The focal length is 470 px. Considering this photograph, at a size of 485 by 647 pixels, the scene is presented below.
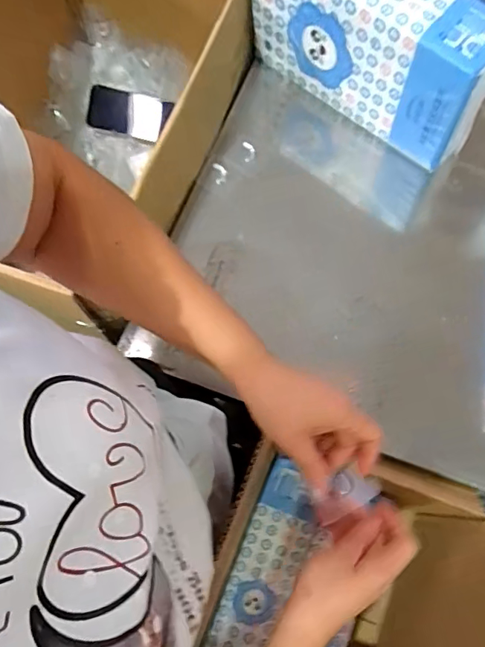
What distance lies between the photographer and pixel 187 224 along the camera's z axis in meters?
0.670

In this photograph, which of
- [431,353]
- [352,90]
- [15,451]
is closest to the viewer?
[15,451]

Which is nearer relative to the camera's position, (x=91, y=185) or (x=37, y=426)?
(x=37, y=426)

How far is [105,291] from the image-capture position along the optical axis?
1.218ft

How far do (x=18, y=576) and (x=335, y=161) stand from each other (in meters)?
0.736

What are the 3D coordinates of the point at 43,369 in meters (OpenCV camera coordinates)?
(-0.089, 0.023, 0.220)

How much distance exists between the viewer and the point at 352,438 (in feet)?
1.270

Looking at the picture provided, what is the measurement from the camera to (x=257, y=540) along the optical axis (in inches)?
24.72

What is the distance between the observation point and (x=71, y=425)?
216mm

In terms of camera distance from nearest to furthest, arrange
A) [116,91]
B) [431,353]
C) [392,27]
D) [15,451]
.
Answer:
[15,451] → [392,27] → [431,353] → [116,91]

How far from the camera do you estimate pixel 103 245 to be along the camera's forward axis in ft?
1.174

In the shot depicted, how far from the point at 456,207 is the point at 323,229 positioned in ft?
0.836

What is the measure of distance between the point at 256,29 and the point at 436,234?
0.397 meters

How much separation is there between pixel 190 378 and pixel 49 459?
0.380 metres

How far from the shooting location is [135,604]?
214 millimetres

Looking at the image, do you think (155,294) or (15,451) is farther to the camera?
(155,294)

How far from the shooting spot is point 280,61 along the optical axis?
741mm

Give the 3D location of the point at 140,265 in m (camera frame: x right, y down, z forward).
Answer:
(-0.071, -0.038, 0.353)

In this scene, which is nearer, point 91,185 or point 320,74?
point 91,185

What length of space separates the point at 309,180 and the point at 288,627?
0.553m

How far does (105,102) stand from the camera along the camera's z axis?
0.976 meters

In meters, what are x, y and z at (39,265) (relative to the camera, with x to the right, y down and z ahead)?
(-0.151, -0.039, 0.378)

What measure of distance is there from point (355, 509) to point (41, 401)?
0.978 ft
